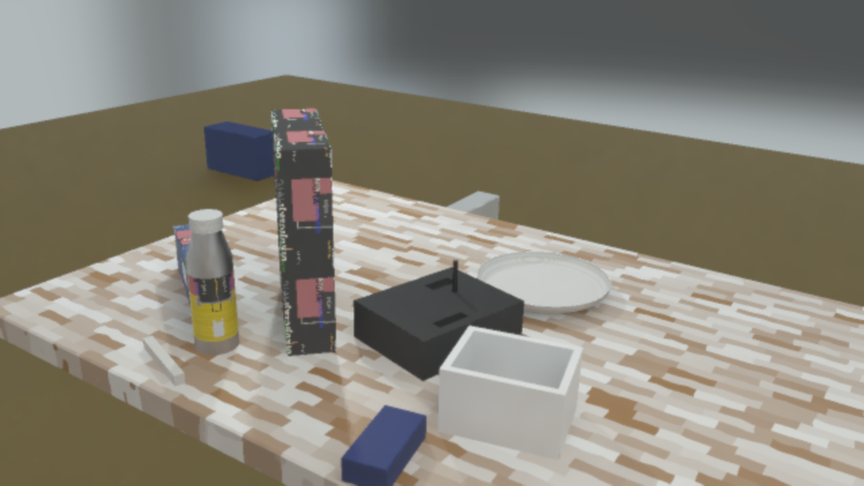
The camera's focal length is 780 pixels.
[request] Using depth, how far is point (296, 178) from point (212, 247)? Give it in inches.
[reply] Approx. 4.2 in
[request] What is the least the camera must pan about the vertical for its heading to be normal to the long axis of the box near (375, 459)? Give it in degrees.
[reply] Approx. 68 degrees
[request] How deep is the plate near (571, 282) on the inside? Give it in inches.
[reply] Approx. 0.5 in
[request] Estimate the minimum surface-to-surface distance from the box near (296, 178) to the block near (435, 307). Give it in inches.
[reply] Approx. 0.8 in
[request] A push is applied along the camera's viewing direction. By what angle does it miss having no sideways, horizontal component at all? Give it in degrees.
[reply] Approx. 68 degrees
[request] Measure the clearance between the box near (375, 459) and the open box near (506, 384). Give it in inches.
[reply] Approx. 0.5 in
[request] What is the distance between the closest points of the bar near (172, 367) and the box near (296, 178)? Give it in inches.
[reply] Approx. 3.8 in
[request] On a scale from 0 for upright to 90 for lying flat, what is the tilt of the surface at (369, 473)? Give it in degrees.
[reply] Approx. 1 degree
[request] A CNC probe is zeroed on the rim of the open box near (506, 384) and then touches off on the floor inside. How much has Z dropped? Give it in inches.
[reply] Approx. 2.1 in
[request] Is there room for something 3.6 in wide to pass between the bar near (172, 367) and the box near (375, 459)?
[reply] Yes
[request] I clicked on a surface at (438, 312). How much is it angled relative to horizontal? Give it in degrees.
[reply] Approx. 1 degree
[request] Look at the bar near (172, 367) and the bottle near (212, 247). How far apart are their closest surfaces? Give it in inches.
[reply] Approx. 1.2 in
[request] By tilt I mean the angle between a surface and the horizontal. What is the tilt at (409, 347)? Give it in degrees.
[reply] Approx. 90 degrees
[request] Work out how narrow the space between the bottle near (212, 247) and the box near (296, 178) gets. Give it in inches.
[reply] Approx. 1.8 in
